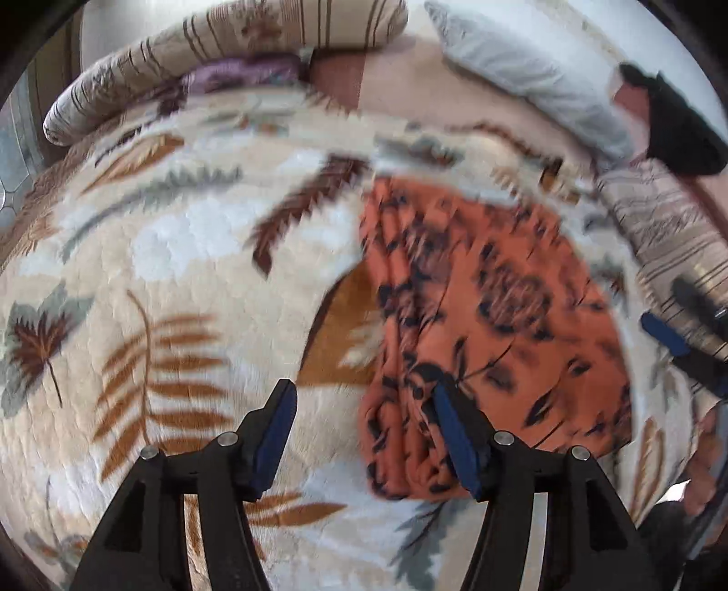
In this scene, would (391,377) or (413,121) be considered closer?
(391,377)

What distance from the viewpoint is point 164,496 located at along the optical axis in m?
0.048

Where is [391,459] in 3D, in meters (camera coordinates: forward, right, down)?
(0.121, 0.014, 0.071)

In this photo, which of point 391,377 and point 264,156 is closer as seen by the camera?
point 391,377

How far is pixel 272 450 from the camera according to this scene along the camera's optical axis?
3.13 inches

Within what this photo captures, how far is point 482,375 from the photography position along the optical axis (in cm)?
13.6

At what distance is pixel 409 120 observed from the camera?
1.444 ft

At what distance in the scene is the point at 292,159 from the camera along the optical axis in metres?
0.282

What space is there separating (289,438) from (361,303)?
10.4cm

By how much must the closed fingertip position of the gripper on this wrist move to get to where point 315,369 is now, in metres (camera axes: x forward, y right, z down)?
(0.034, -0.029, 0.000)

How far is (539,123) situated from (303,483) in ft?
2.427

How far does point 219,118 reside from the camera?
1.033ft

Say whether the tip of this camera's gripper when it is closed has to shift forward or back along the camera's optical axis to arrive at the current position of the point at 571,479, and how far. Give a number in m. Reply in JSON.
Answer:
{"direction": "back", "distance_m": 0.081}

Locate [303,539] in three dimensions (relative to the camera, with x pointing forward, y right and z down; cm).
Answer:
(10.8, -3.1, 11.9)

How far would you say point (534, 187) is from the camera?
0.418m

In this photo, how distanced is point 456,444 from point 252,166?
1.035 ft

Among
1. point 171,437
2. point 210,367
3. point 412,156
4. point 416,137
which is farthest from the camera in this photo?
point 416,137

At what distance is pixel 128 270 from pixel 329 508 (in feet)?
0.741

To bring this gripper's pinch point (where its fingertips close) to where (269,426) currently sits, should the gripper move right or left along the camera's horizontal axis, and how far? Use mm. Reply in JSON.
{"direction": "left", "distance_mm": 30}

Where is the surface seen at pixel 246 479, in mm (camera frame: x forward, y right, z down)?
(62, -32, 46)

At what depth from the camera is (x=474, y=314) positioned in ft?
0.513

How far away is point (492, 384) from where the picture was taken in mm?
134

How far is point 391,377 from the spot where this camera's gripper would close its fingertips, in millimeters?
21

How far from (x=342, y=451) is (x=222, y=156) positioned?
33.0 centimetres

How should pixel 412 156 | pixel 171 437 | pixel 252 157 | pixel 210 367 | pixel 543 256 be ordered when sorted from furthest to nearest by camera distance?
pixel 412 156 → pixel 252 157 → pixel 543 256 → pixel 210 367 → pixel 171 437

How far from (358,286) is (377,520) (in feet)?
0.518

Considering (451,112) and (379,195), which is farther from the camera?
(451,112)
